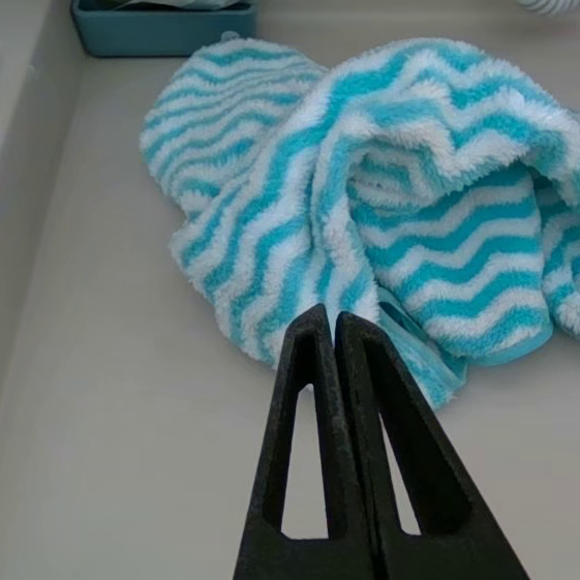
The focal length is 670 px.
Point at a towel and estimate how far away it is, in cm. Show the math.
Pixel: (395, 187)
Edge pixels: (359, 56), (461, 385)
Size in pixels = sqrt((461 - 359)^2 + (385 - 56)^2) = 344 px
Real size: about 14.5 cm
Distance from the camera = focal length * real size / size in pixels = 670 * 14.5 / 344 = 28.2 cm
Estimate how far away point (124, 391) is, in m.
0.310
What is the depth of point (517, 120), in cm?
24.5
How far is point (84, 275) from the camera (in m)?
0.342
